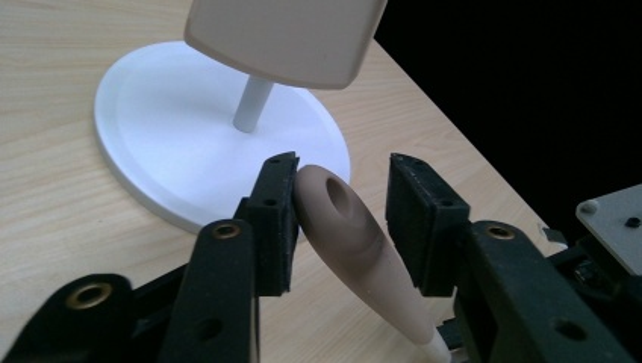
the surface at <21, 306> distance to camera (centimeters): 15.2
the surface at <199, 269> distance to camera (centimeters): 6.3
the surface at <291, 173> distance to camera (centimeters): 10.4
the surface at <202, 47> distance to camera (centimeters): 16.5
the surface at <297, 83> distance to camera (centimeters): 19.6
